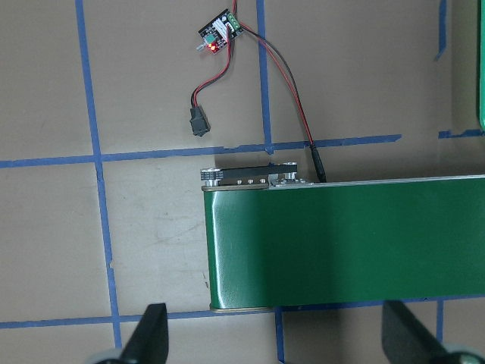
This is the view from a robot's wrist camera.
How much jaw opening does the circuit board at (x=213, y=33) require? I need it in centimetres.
About 3.3 centimetres.
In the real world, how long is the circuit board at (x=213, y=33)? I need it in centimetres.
About 5.3 centimetres.
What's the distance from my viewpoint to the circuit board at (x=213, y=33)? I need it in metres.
About 0.466 metres.
